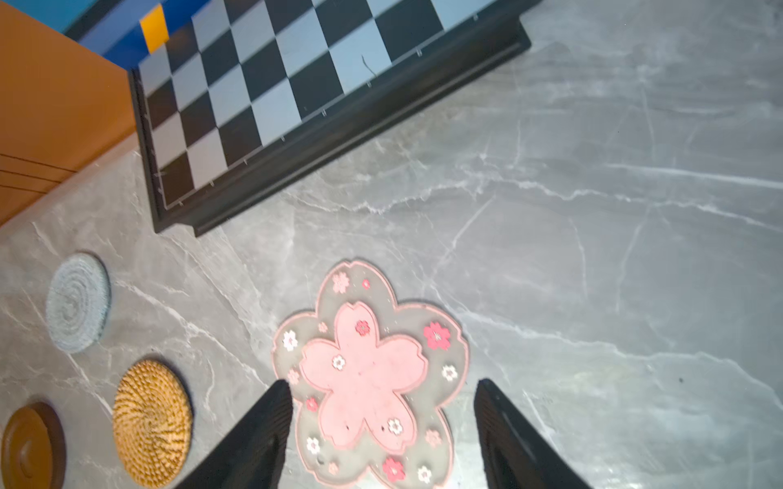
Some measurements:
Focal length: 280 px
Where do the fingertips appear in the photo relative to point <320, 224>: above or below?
Below.
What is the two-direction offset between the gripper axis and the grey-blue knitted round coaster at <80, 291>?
Left: 33.9 cm / down: 10.4 cm.
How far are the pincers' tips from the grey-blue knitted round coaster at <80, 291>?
40.5 cm.
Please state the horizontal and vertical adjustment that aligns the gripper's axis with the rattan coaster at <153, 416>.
Left: 21.6 cm / down: 17.4 cm.
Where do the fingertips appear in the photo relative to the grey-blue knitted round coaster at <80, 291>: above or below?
Below.
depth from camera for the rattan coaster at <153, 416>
26.2 cm.
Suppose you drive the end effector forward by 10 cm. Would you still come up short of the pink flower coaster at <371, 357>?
No.
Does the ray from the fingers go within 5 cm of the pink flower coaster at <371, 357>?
No.
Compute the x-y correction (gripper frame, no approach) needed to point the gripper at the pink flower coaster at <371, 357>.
Left: 0.6 cm / down: 7.7 cm.
